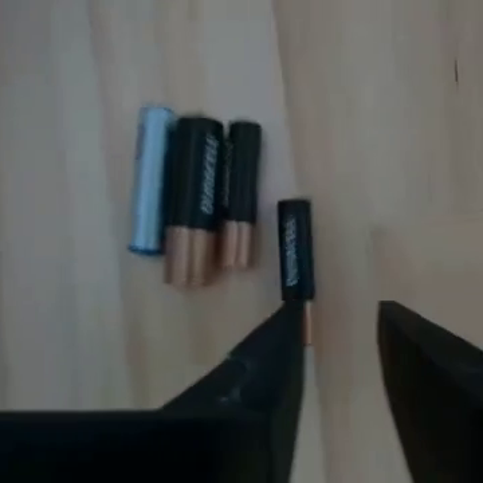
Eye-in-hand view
Q1. Which way, right or left, would the Duracell battery at (x=246, y=133) travel in the picture if someone kicked it straight away from the silvery-blue battery at (x=156, y=116)?
A1. Right.

Q2. Scanning the photo from right to left, which object comes up first: the Duracell battery at (x=246, y=133) or the silvery-blue battery at (x=156, y=116)?
A2. The Duracell battery.

